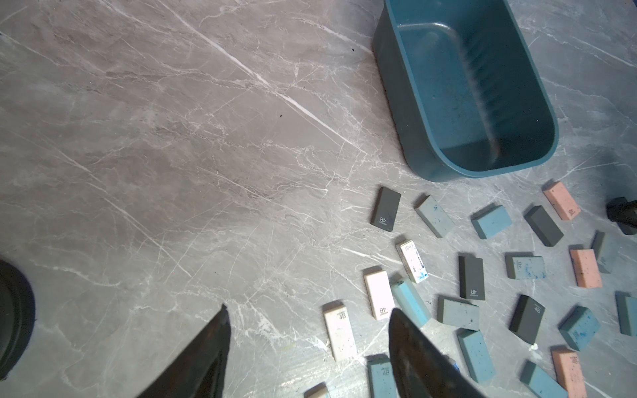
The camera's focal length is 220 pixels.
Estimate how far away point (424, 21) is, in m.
0.324
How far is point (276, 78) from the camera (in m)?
0.285
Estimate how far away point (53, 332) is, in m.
0.204
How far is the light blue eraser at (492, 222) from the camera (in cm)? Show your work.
Actual size ≈ 4.8 cm
Endpoints: (476, 231), (508, 214)
Apparent size = √((508 − 476)² + (231 − 214)²) = 36 px
Distance = focal length × actual size ÷ apparent size = 220 × 4.8 ÷ 36 = 29.3 cm
